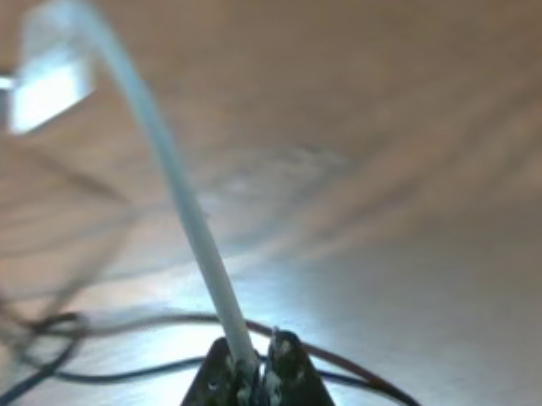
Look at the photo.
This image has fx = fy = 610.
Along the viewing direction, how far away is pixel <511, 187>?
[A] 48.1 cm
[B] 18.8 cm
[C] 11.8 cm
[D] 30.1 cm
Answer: [D] 30.1 cm
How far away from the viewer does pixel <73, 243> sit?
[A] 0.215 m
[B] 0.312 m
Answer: [B] 0.312 m
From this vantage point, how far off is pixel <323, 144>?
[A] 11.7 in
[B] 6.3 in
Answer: [A] 11.7 in
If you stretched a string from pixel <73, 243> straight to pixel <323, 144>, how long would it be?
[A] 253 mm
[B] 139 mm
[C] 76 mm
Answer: [B] 139 mm
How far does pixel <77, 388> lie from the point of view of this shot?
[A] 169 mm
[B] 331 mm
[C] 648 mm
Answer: [B] 331 mm
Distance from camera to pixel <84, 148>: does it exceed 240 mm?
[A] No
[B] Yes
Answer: [B] Yes
